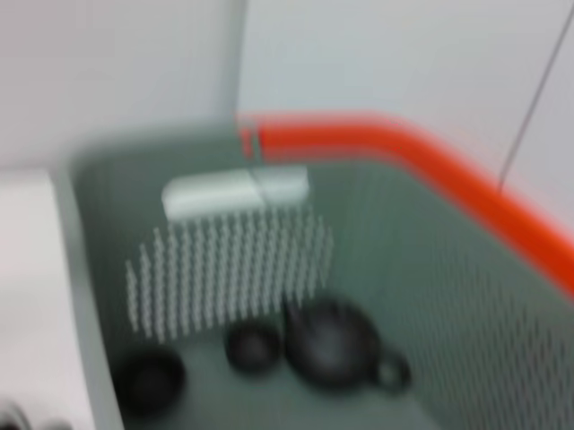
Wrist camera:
> Find the real distance, not the image one, between the spot at pixel (377, 138) and the spot at pixel (549, 114). Report lengths in millimeters. Tell me briefly.
Looks like 112 mm.
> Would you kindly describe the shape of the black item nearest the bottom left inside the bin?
It looks round.
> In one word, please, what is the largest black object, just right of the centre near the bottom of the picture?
Teapot
> Depth of the spot at pixel (377, 138) from the viewer? Report lengths in millimeters. Tell me briefly.
Somewhere near 392 mm.
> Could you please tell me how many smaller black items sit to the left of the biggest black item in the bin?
There are two smaller black items to its left.
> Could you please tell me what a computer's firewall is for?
Blocking unwanted network traffic
